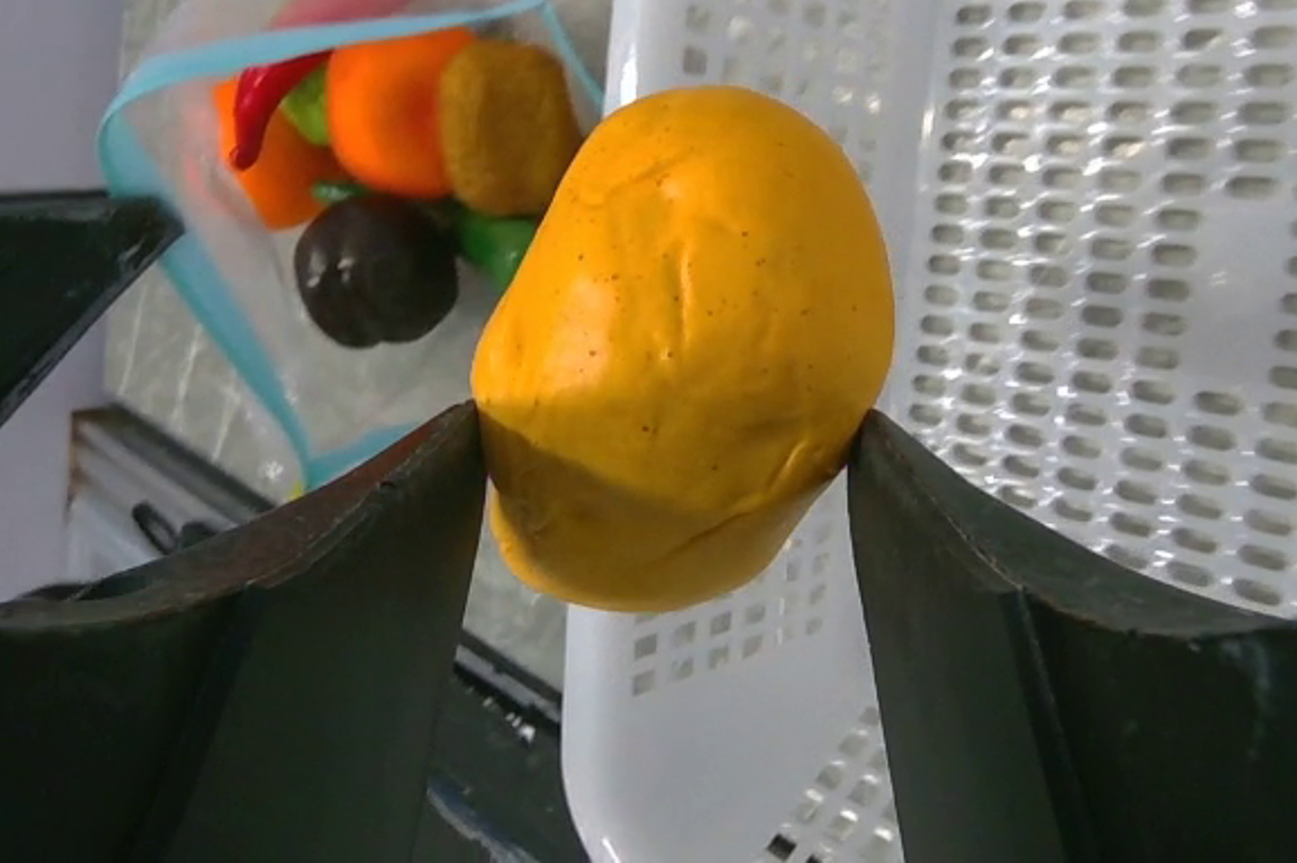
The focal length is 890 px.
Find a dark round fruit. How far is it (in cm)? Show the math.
Position in the image: (374, 268)
Endpoints: (295, 281), (455, 258)
Apparent span = sqrt((455 - 295)^2 + (281 - 258)^2) = 162 px
True span ≈ 6.5 cm
Depth = focal length * true span / apparent span = 890 * 6.5 / 162 = 35.7 cm
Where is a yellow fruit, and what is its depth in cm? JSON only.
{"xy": [691, 324], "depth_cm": 12.0}
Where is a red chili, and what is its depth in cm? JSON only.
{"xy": [264, 111], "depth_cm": 38.9}
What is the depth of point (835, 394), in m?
0.127
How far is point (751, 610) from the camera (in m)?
0.267
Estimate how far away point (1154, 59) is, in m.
0.237
